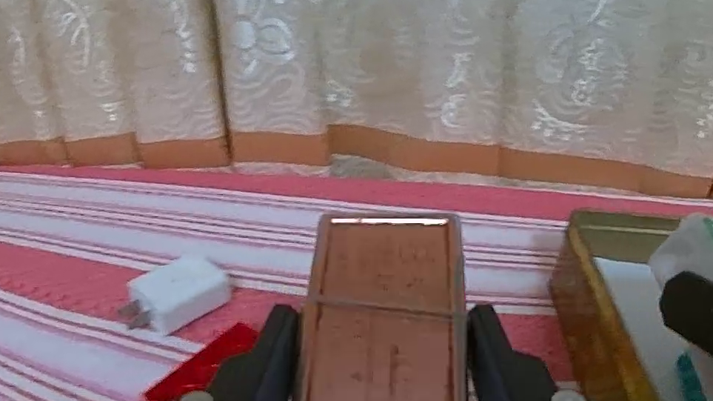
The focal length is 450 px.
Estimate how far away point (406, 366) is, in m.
0.10
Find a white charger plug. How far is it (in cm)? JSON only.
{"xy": [181, 293], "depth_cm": 21.7}
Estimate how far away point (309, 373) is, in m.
0.10
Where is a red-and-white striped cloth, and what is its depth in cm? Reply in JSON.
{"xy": [25, 230], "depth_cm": 28.5}
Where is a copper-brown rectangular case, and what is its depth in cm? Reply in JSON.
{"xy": [384, 348], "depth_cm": 10.5}
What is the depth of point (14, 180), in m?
0.36
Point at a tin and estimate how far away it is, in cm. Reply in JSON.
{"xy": [588, 311], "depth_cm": 20.6}
